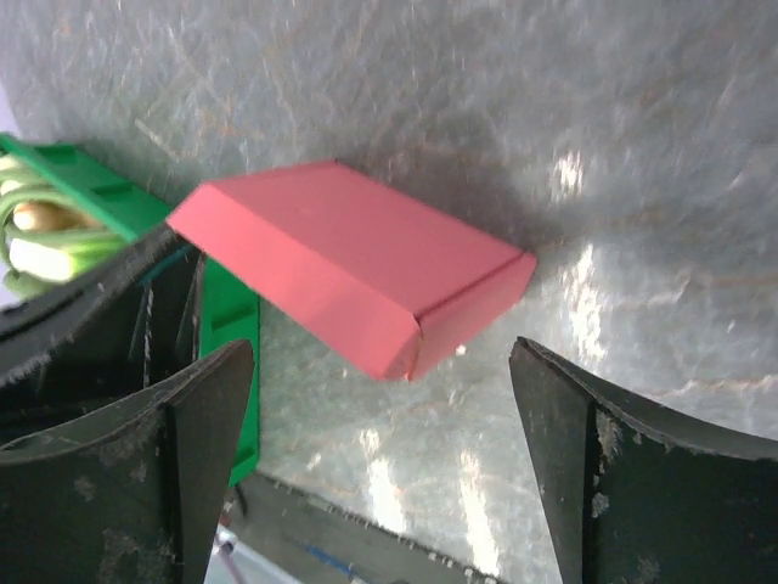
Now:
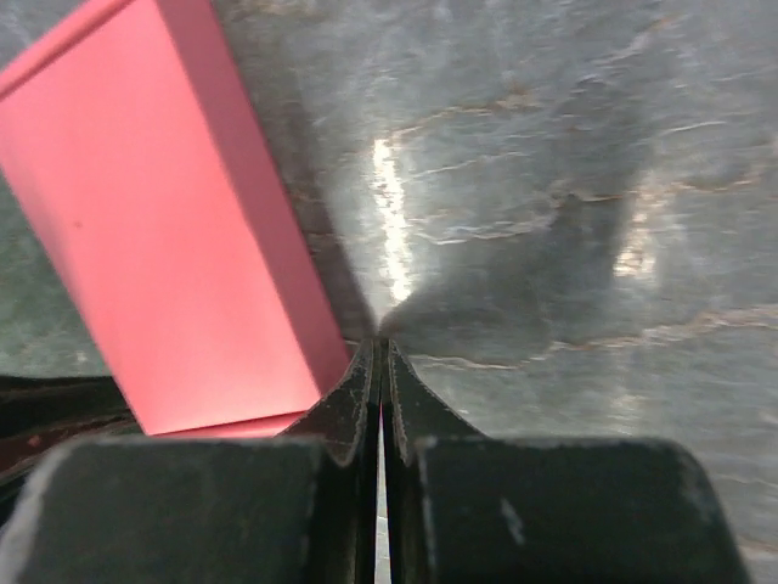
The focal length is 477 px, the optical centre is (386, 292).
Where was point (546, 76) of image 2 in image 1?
[670, 202]
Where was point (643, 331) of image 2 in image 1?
[762, 378]
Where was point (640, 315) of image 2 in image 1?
[757, 366]
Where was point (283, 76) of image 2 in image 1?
[488, 201]
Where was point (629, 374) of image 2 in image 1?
[753, 409]
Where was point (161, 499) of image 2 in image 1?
on the gripper
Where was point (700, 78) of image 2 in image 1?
out of view
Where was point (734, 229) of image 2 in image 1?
out of view
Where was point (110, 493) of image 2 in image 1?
on the gripper
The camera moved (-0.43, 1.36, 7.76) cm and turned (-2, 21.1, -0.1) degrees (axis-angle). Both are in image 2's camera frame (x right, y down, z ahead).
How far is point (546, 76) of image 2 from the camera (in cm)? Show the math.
Same point in image 1: (670, 202)
Lens distortion: small
With the camera's turn undone = (670, 202) rotated by (2, -21.1, 0.1) degrees = (468, 198)
Parallax in y = 198 − 76 = 122 px
Pixels from centre = 198 − 292 = -94 px
Depth = (focal length × move down − pixels from centre × move ahead) ÷ parallax = (477 × 1.36 − (-94) × 7.76) ÷ 122 = (648.72 − (-729.44)) ÷ 122 = 1378.16 ÷ 122 = 11.3 cm
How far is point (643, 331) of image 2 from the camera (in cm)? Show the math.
Same point in image 1: (762, 378)
Lens distortion: small
With the camera's turn undone = (762, 378) rotated by (2, -21.1, 0.1) degrees = (532, 347)
Parallax in x = 532 − 643 = -111 px
Pixels from centre = 532 − 386 = 146 px
Depth = (focal length × move right − pixels from centre × move ahead) ÷ parallax = (477 × (-0.43) − 146 × 7.76) ÷ (-111) = (-205.11 − 1132.96) ÷ (-111) = -1338.07 ÷ (-111) = 12.1 cm
